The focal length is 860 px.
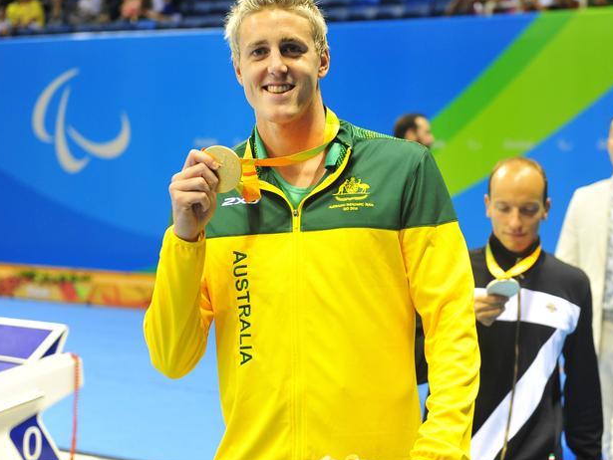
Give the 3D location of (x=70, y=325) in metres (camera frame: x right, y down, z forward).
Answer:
(-2.48, 1.00, 9.09)

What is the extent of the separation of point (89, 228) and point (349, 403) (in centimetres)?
876

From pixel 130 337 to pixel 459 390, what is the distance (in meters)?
7.10

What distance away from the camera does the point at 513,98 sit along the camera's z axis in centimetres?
783

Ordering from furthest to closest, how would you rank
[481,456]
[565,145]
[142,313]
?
[142,313] > [565,145] > [481,456]

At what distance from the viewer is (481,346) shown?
2.82m

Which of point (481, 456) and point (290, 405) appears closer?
point (290, 405)

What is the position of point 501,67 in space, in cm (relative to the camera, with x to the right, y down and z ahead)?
(178, -148, 785)

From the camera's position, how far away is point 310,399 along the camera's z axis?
75.3 inches

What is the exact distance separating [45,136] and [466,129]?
521 cm

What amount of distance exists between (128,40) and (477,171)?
4.30 metres

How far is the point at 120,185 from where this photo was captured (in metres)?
9.97

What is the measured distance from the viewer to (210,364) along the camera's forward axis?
763cm

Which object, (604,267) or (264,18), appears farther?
(604,267)

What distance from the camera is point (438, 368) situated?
1.86m

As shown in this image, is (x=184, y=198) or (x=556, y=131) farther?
(x=556, y=131)

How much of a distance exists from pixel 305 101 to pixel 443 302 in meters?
0.55

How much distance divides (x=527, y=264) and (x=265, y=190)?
1.31 m

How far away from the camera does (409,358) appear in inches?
77.8

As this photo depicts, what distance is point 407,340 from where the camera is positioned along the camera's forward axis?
197cm

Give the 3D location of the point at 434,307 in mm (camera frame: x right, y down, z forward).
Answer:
(281, 170, 1901)

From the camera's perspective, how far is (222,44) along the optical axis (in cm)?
911

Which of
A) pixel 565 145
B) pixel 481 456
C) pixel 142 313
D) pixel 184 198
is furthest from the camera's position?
pixel 142 313
